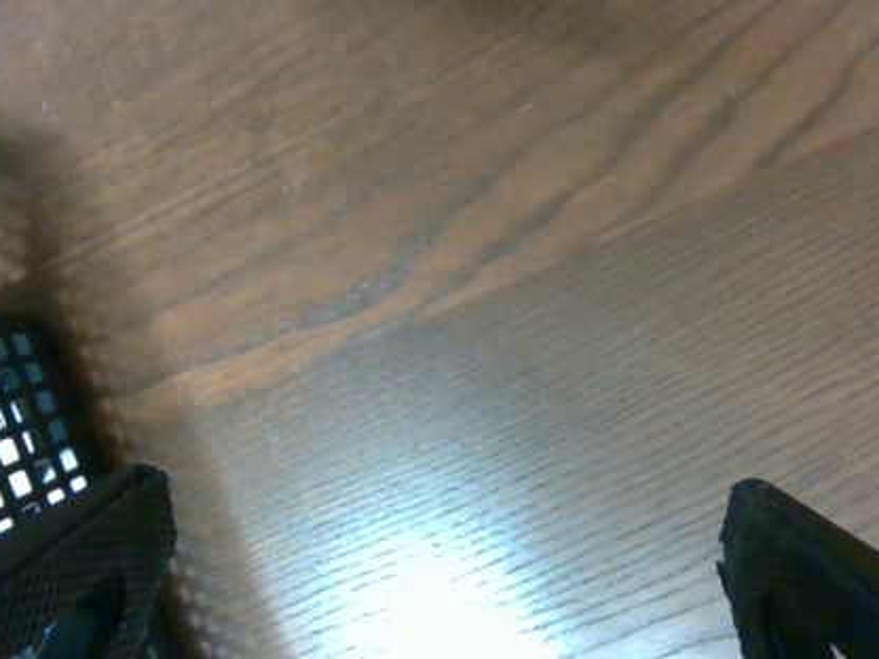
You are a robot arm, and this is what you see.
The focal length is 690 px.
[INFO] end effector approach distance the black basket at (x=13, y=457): 118 mm
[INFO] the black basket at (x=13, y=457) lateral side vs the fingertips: Left
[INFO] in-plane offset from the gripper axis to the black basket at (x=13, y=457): Left 151 mm, down 86 mm
